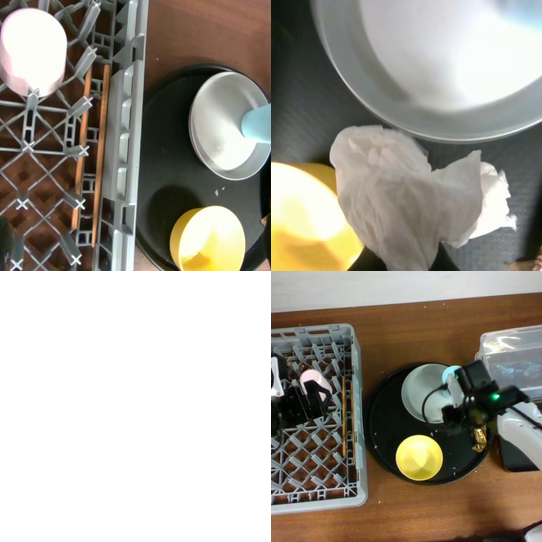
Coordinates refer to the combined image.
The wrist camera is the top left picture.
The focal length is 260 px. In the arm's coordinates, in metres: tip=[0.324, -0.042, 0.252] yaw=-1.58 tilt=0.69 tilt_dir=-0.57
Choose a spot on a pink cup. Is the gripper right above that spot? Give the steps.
Pink cup: at (32, 51)
Spot straight below the gripper: (58, 186)
Offset right in the picture ≈ -0.038 m
Offset up in the picture ≈ 0.130 m
Picture right, in the arm's axes = (cos(yaw), sin(yaw)) = (cos(-1.58), sin(-1.58)) = (-0.009, -1.000)
Picture up, in the arm's axes = (-sin(yaw), cos(yaw)) = (1.000, -0.009)
Move = offset right · picture right + offset up · picture up = -0.038 · (-0.009, -1.000) + 0.130 · (1.000, -0.009) = (0.130, 0.037) m
Goal = tip + move = (0.324, -0.042) + (0.130, 0.037) = (0.454, -0.005) m
Length of the move = √(0.130² + 0.037²) = 0.135 m
Lined up (within 0.02 m)? 0.135 ≥ 0.02, so no
